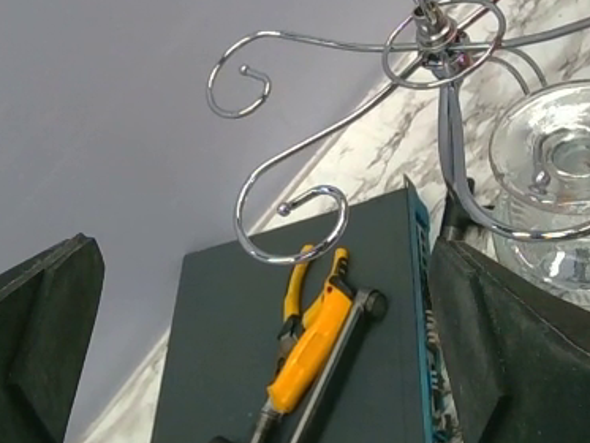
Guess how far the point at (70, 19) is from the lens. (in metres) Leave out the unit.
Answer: 0.560
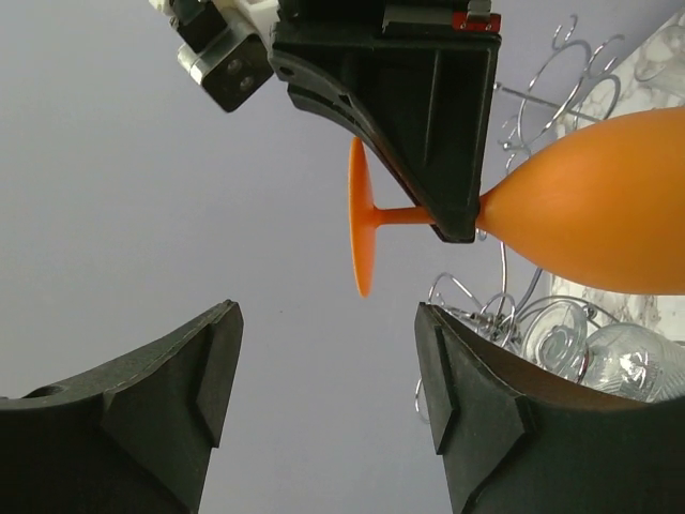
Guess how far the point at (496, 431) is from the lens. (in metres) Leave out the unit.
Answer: 0.073
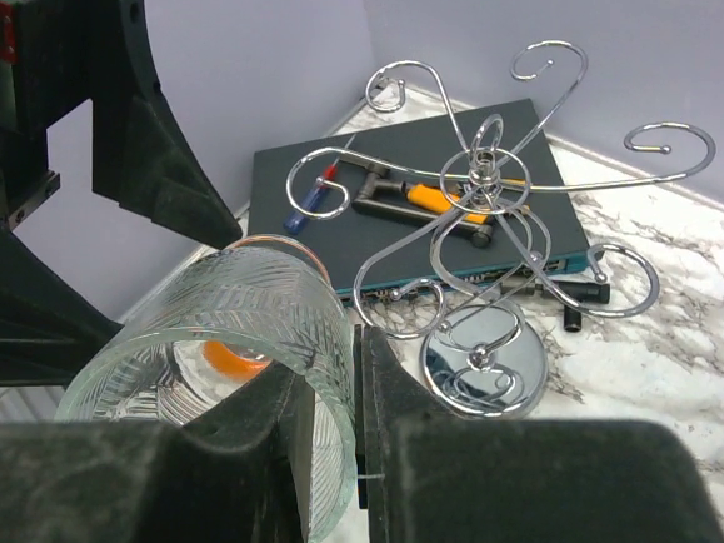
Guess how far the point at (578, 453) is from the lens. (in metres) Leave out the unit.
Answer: 0.033
